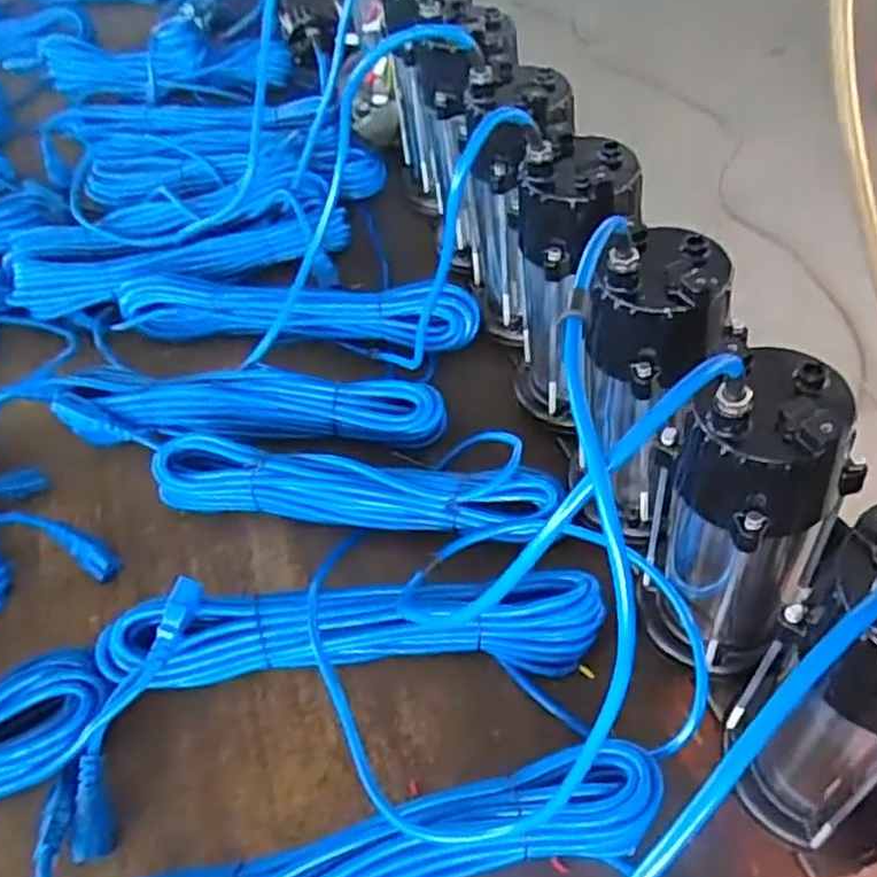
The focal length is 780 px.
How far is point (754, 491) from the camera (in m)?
0.436
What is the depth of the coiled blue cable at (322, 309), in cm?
77.4
